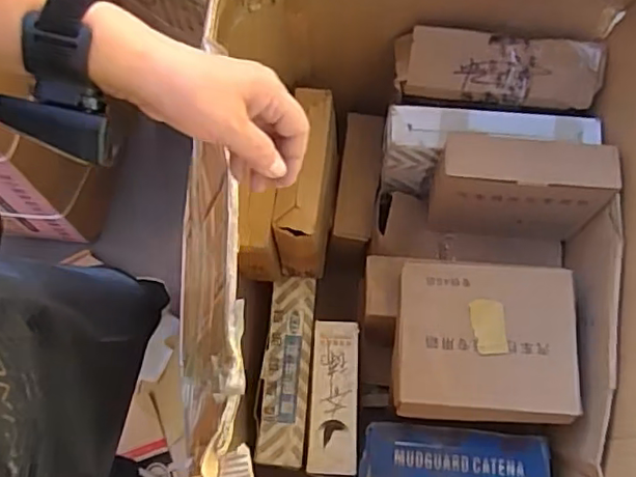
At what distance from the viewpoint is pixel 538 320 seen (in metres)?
0.927

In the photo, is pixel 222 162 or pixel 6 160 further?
pixel 6 160

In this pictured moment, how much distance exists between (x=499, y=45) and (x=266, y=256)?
1.633ft

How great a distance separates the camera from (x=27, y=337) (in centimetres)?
58.1

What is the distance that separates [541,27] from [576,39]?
0.060 metres

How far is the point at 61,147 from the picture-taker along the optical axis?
37.8 centimetres

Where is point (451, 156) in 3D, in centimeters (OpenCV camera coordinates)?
(20.4, -12.5, 95.8)

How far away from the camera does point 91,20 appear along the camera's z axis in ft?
1.130

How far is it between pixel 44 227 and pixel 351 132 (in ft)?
2.162

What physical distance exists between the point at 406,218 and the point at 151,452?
25.43 inches

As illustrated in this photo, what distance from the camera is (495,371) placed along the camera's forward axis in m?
0.906

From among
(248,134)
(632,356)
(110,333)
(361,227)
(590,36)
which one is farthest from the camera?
(361,227)

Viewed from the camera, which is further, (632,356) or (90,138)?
(632,356)

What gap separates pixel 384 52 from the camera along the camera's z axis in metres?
1.070

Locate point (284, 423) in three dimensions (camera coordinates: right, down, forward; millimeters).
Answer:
(-56, 313, 1042)

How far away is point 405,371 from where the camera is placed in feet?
3.020

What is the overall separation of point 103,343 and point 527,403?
23.20 inches

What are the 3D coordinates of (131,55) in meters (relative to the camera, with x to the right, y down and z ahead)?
(-0.104, -0.102, 0.347)

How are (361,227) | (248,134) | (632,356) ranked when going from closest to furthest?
1. (248,134)
2. (632,356)
3. (361,227)

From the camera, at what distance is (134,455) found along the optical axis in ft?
3.792

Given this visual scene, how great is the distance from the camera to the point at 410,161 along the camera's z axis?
3.459ft

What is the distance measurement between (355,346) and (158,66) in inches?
30.55

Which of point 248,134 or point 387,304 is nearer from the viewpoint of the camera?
point 248,134
